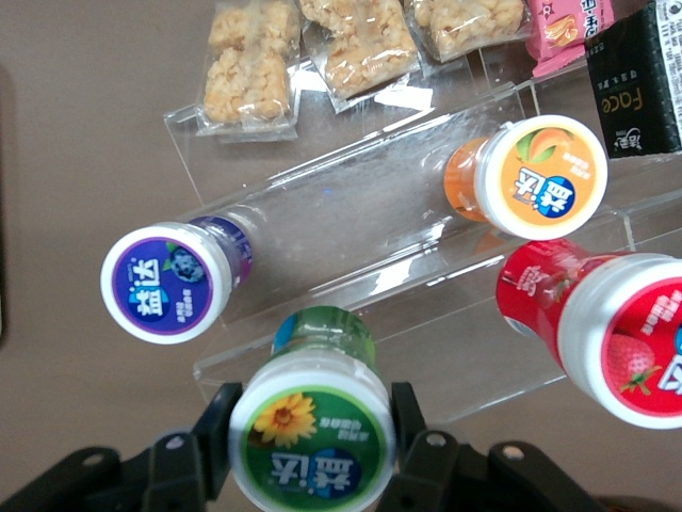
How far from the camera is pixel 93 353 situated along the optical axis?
36.7 cm

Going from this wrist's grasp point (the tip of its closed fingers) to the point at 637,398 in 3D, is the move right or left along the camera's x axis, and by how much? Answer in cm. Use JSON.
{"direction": "right", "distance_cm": 10.2}

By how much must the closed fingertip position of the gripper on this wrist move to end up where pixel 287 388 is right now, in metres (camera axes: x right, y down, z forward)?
(-0.008, -0.013, -0.031)

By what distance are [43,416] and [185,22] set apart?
0.371 metres

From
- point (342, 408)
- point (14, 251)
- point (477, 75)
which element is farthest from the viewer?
point (14, 251)

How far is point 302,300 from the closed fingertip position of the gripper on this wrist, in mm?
204

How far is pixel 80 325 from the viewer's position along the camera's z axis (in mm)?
363

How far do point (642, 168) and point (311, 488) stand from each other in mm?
367

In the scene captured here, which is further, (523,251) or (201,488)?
(523,251)

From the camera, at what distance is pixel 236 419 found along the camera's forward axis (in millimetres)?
126

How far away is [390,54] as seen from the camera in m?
0.277

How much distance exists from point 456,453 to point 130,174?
34.2cm

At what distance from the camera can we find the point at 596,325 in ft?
0.415

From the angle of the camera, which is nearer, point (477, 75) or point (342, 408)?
point (342, 408)

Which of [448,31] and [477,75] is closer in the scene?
[448,31]

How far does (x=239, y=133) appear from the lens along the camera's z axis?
0.956 feet

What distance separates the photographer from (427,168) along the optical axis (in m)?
0.343

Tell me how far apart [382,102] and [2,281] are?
1.187 ft

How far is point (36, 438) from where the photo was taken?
0.378 meters

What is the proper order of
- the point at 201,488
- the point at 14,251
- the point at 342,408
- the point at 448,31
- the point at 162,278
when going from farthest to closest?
the point at 14,251 > the point at 448,31 > the point at 162,278 > the point at 342,408 > the point at 201,488

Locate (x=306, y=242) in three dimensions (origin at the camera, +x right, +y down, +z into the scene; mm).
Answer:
(-34, -12, 352)

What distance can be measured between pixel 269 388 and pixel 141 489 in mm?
47

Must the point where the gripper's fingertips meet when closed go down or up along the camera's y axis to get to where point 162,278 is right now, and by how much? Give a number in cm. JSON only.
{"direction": "up", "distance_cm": 4.3}

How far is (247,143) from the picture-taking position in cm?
33.9

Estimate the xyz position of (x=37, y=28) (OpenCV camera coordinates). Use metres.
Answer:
(-0.246, -0.183, 0.326)

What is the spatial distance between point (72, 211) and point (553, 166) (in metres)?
0.366

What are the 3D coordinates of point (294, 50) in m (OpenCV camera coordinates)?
(-0.037, -0.149, 0.296)
